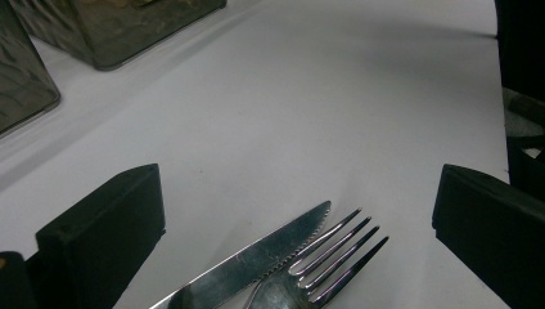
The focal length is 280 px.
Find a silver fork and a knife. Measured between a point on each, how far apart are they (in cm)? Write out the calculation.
Silver fork: at (283, 292), depth ≈ 11.8 cm
Knife: at (255, 262), depth ≈ 12.3 cm
Offset across the image ≈ 1.7 cm
Depth offset = 12.3 − 11.8 = 0.5 cm
Straight-line distance = √(offset across the image² + depth offset²) = √(1.7² + 0.5²) = 1.8 cm
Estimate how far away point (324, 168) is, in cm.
16.5
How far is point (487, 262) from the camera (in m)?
0.063
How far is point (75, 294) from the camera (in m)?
0.056
